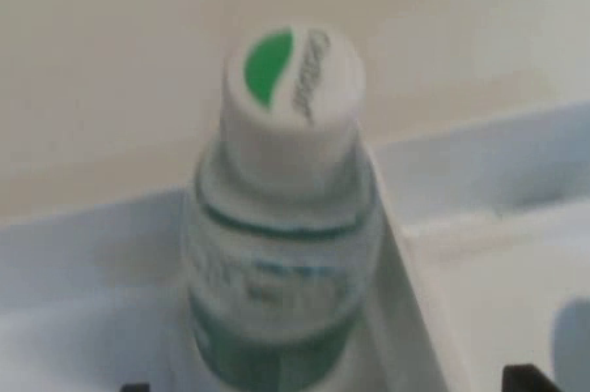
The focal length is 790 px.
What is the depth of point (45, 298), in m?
0.355
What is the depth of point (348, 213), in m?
0.235
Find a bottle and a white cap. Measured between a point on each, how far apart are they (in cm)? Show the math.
Bottle: at (280, 237), depth ~ 23.7 cm
White cap: at (292, 99), depth ~ 20.0 cm
Difference in the image plane ~ 3.4 cm
Depth difference = 23.7 - 20.0 = 3.7 cm
Straight-line distance = sqrt(difference in the image plane**2 + depth difference**2) = sqrt(3.4**2 + 3.7**2) = 5.0 cm
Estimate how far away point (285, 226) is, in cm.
23.4
